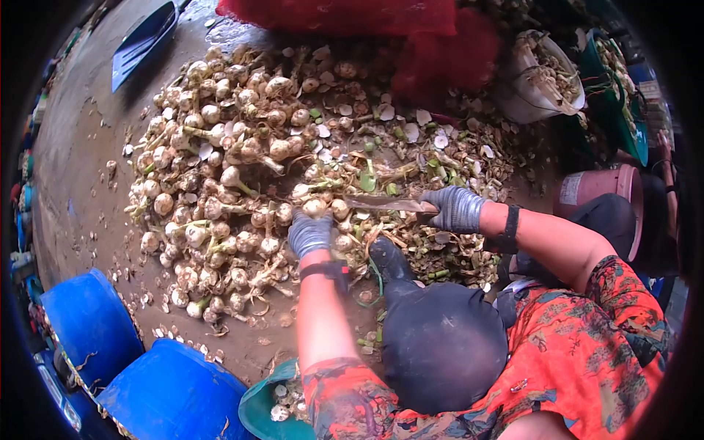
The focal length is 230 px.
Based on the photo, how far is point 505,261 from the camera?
22.71 inches

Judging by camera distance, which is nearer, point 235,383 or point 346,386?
point 346,386

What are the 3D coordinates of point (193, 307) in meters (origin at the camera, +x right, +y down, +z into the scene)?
(-0.476, 0.235, 0.527)

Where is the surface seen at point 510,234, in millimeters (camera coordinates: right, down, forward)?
(252, 9, 295)

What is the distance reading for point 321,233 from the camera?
447mm

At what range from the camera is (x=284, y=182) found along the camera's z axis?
0.54 metres

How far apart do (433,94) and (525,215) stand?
1.337 ft

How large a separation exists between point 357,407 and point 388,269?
1.216 ft

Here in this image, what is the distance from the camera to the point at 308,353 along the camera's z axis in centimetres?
29.8

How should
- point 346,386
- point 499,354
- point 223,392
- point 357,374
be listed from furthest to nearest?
point 223,392
point 357,374
point 346,386
point 499,354

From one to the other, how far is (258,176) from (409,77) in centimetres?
44.6

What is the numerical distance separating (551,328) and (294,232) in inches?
18.18

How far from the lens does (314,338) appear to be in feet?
1.00

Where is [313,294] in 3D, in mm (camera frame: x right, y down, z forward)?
(-64, 109, 363)

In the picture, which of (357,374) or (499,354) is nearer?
(499,354)

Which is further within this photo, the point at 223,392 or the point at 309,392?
the point at 223,392

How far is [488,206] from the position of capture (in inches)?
12.92

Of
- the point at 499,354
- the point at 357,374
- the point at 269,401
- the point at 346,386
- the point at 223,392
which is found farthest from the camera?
the point at 269,401

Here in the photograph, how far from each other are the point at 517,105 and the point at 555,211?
16.44 inches

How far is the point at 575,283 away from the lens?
22.2cm

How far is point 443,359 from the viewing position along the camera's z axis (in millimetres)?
156

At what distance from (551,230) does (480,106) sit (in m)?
0.46

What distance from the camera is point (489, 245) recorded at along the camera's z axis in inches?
14.07
